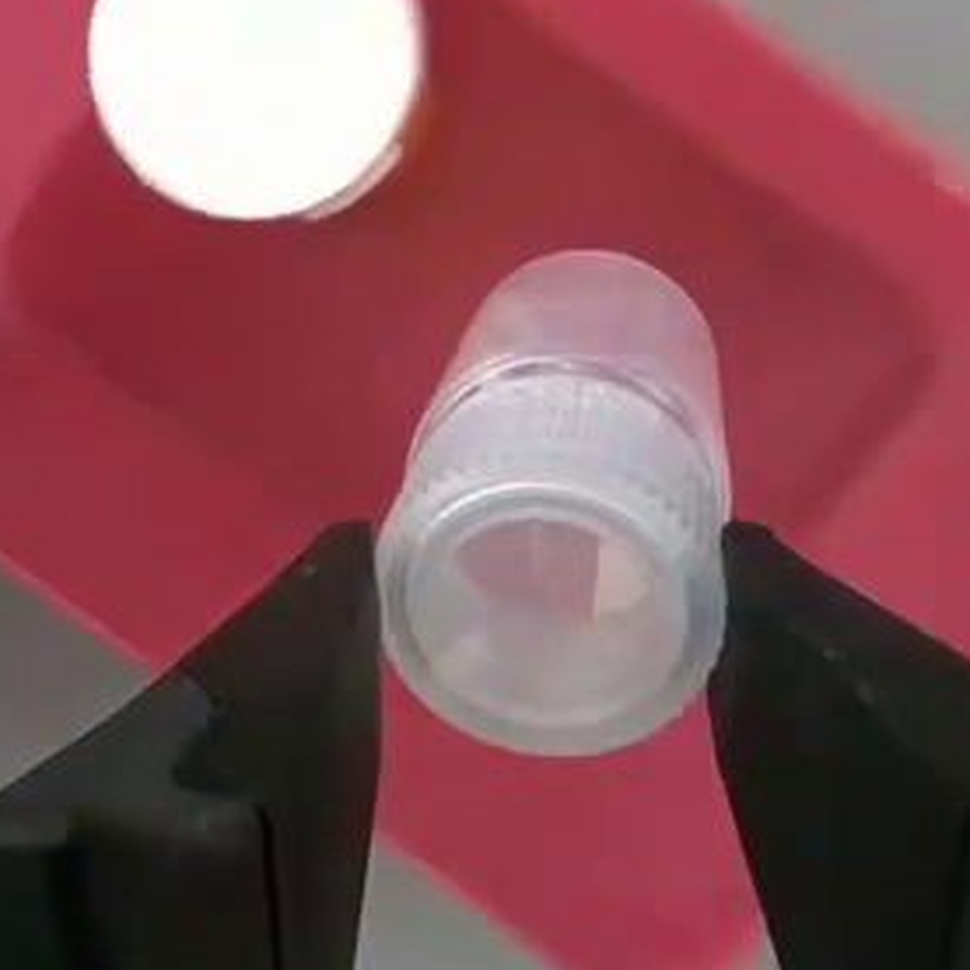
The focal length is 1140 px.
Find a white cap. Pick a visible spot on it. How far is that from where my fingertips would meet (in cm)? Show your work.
Where the fingertips would meet: at (546, 576), depth ≈ 11.0 cm
White cap: at (257, 22), depth ≈ 16.9 cm
Forward = object depth - fingertip depth = 16.9 - 11.0 = 5.9 cm
Right of the fingertips ≈ -3.8 cm
Down from the fingertips ≈ -7.2 cm
Total distance = √(forward² + right² + down²) = √(5.9² + (-3.8)² + (-7.2)²) = 10.1 cm
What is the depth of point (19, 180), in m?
0.239
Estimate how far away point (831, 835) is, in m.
0.076
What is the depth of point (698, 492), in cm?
11.1
